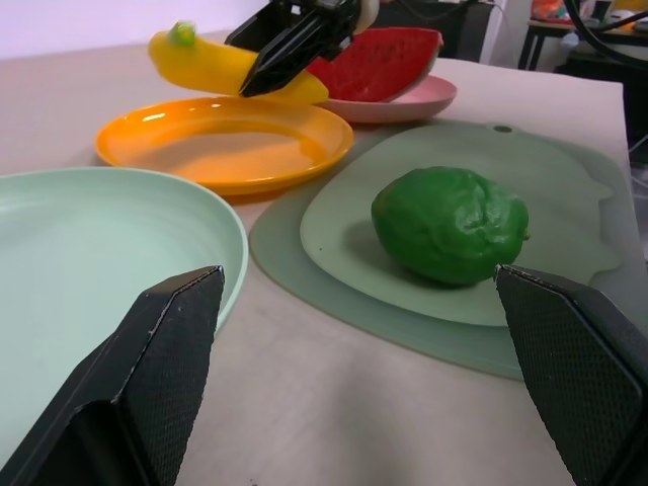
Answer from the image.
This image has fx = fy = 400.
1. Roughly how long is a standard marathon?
About 42.2 kilometres
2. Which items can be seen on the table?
Plates, toy-like produce, green cutting boards, grippers
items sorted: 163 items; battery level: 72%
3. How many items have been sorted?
163 items
4. Between the pink plate near (406, 104) and the spot at pixel (350, 360), which is further from where the shot was taken?
the pink plate near (406, 104)
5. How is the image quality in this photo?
The scene is brightly lit and mostly clear, though a little soft in the background.
6. Is the spot at pixel (288, 463) at a shallower depth than the spot at pixel (455, 149)? Return a boolean.
true
7. What's the distance to the spot at pixel (620, 210) from the camera position?
266 millimetres
8. What distance separates the red watermelon wedge near (381, 62) from the camera?
406 millimetres
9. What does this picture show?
A robot gripper's view of a table with colourful plates, green boards and pretend-looking produce, while another gripper holds a yellow item over a plate.
